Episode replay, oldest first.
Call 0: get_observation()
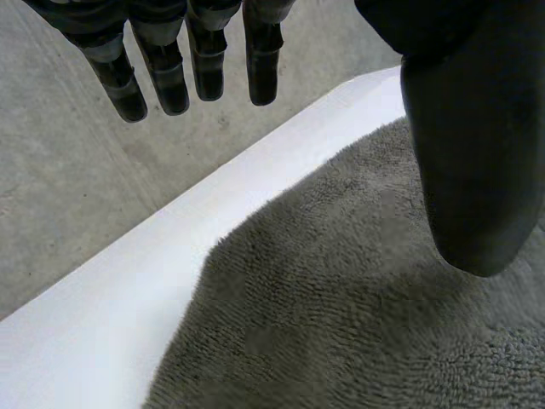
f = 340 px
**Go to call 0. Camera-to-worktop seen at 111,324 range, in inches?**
13.6in.

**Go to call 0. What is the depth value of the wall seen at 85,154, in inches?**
20.1in.

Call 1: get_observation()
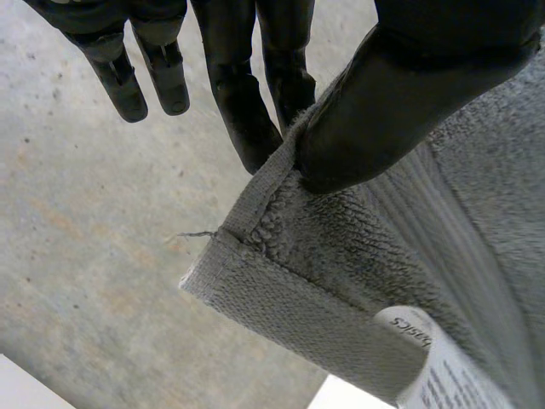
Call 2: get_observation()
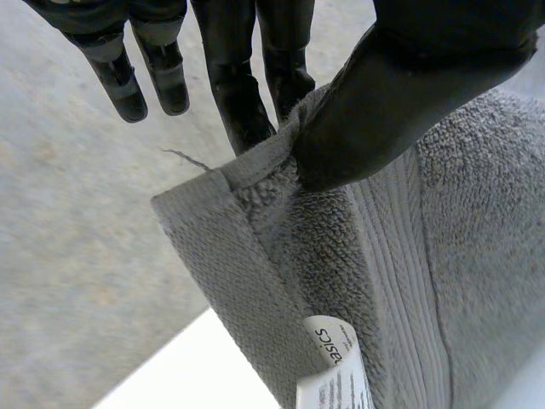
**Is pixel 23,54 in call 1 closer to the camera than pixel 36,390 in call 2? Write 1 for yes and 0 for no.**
0

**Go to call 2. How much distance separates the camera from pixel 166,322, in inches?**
25.6in.

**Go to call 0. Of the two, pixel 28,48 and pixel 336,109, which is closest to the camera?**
Pixel 28,48.

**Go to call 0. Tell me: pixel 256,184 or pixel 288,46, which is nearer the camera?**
Pixel 256,184.

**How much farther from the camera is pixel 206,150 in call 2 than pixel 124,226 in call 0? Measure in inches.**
6.4in.

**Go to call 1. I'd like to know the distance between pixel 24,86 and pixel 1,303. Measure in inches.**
15.9in.

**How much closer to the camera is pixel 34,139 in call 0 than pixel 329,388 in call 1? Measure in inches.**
6.8in.

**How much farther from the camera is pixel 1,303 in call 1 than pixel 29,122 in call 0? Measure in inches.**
4.5in.

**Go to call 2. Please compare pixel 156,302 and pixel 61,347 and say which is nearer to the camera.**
Pixel 61,347.

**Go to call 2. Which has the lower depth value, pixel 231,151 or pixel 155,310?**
Pixel 155,310.

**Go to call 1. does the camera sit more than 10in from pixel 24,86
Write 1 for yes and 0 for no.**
1

